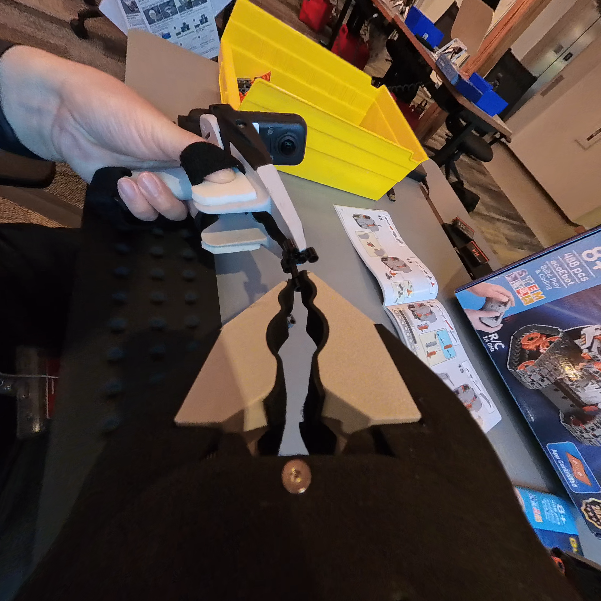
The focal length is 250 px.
(1) Estimate the camera's range to pixel [413, 370]. Answer in inches.
Solution: 3 inches
(2) Estimate the camera's range to pixel [190, 99]. Answer in inches.
Solution: 14 inches
(3) Estimate the camera's range to pixel [279, 299]. Answer in inches.
Solution: 4 inches
(4) Estimate the camera's range to pixel [16, 385]. Answer in inches.
Solution: 8 inches
(5) Estimate the camera's range to pixel [216, 452]. Answer in inches.
Solution: 2 inches
(6) Estimate the camera's range to pixel [132, 389]. Answer in inches.
Solution: 6 inches
(7) What's the distance between pixel [16, 385] and pixel [413, 370], in inches?
Solution: 11 inches
